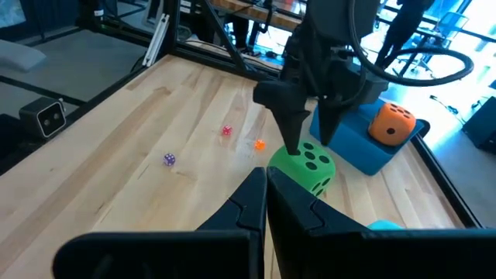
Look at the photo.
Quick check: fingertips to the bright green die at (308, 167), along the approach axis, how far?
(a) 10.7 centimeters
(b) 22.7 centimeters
(b)

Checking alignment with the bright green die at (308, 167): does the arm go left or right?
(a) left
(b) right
(b)

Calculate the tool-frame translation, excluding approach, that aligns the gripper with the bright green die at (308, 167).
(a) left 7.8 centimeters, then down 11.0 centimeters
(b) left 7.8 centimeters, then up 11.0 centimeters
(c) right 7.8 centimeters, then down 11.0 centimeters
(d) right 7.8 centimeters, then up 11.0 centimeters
(c)

